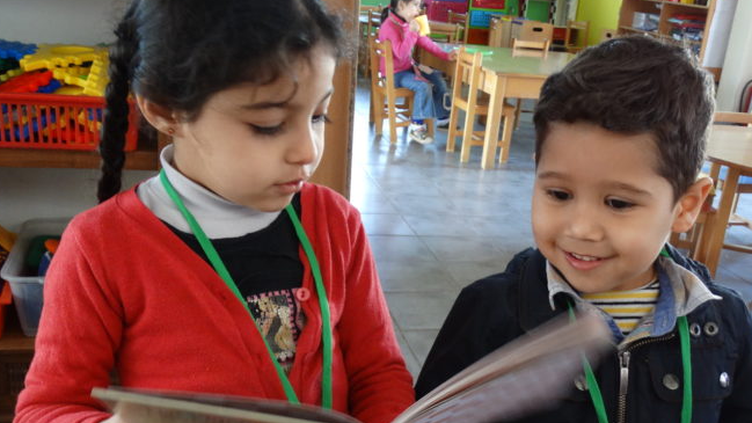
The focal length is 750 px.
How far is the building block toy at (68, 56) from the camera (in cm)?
171.3
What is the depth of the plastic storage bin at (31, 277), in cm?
185.9
